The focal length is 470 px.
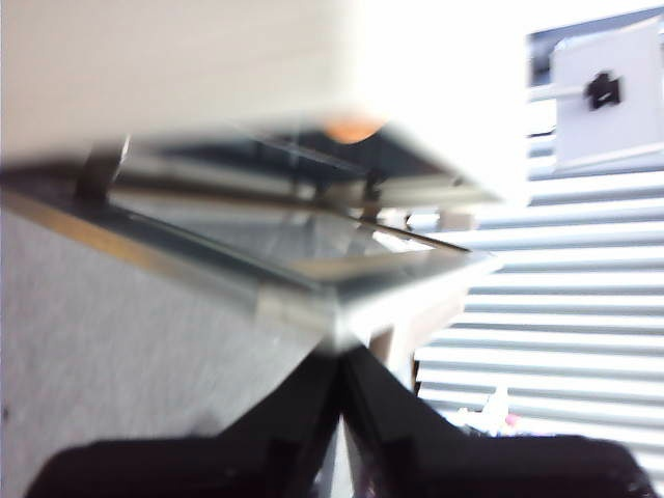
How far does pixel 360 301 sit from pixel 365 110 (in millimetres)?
53

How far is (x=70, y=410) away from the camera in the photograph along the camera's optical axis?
240 millimetres

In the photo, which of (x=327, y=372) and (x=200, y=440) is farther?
(x=327, y=372)

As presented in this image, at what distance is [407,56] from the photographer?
0.352 feet

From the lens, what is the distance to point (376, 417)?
0.083 metres

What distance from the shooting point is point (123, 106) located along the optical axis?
0.114 meters

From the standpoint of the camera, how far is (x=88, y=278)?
0.251 meters

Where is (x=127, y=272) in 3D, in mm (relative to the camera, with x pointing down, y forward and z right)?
(13, 273, -123)

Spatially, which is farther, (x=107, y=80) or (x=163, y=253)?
(x=163, y=253)

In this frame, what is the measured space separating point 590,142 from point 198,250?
1.002m

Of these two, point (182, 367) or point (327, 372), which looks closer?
point (327, 372)

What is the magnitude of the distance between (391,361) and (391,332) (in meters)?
0.015

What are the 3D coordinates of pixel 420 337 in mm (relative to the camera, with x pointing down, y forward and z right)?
(48, 258, 44)

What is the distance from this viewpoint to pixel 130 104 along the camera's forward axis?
113 mm

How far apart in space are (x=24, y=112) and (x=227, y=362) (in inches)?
10.11

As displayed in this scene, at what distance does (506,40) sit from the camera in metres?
0.255

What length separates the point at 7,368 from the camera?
8.40 inches

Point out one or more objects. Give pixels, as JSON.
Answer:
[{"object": "potato", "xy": [354, 130]}]
